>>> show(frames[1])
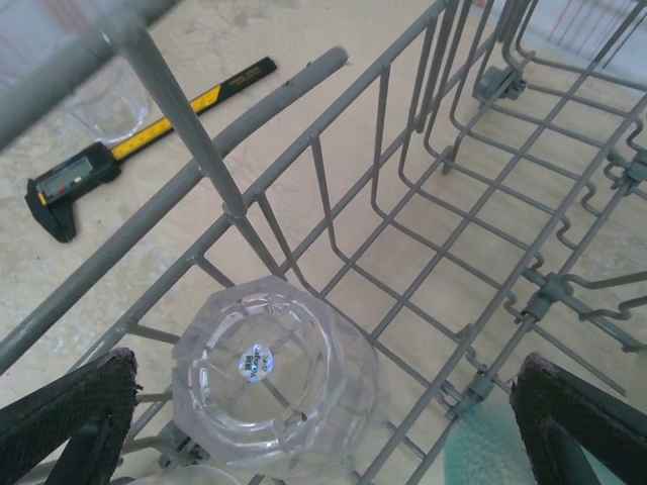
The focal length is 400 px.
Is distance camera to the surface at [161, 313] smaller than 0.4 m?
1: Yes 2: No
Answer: 1
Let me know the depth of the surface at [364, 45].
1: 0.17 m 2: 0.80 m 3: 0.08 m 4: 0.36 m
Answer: 4
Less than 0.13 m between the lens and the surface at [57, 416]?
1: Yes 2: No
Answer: 1
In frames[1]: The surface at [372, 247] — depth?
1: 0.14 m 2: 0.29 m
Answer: 2
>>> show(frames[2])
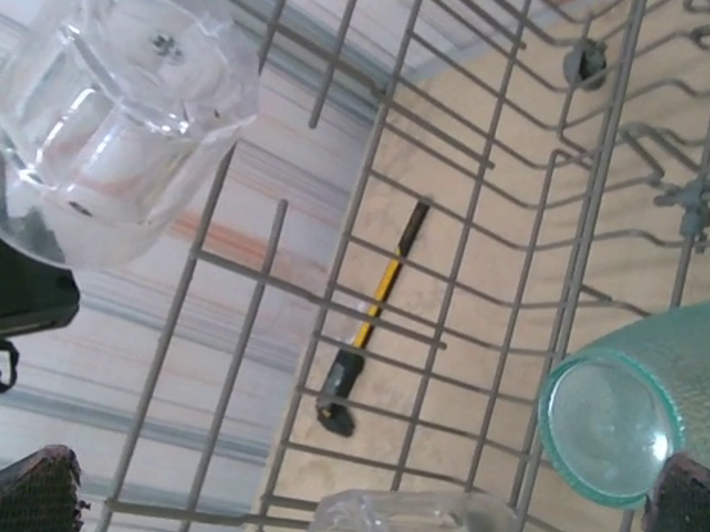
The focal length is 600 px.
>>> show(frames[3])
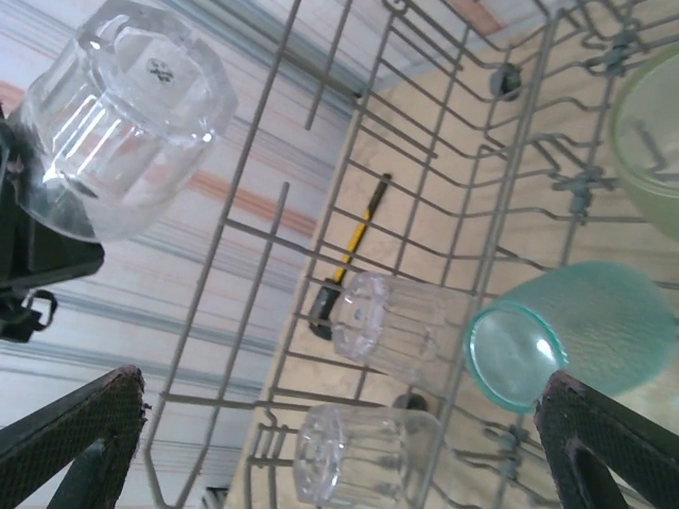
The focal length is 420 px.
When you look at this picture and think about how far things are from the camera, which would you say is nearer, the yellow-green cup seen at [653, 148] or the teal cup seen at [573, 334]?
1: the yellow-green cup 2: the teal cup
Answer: 1
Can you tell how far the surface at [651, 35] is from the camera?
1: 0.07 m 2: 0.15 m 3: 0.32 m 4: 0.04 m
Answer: 3
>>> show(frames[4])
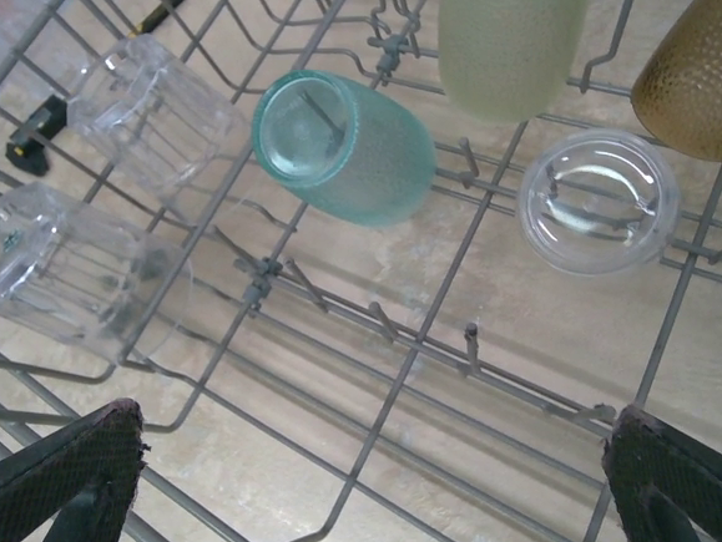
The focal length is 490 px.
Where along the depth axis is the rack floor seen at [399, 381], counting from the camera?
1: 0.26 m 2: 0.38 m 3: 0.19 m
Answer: 1
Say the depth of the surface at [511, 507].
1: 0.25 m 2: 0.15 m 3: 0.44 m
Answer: 1
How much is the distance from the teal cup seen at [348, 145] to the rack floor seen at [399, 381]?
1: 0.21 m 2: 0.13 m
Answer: 2
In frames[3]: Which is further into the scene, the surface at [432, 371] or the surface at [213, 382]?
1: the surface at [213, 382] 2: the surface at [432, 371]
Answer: 1
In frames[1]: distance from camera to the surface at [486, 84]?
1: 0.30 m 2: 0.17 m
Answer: 1
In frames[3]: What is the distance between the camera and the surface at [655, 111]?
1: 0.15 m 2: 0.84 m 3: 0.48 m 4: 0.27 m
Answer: 1
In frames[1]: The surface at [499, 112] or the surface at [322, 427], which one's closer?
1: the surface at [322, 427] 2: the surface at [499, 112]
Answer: 1
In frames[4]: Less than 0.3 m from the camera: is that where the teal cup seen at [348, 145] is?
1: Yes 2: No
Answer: 1
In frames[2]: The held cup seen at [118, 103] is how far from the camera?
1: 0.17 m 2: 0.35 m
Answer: 1
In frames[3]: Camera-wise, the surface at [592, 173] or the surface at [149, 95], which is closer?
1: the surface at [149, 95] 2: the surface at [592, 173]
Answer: 1
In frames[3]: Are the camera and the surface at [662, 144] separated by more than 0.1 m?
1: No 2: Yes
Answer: 2
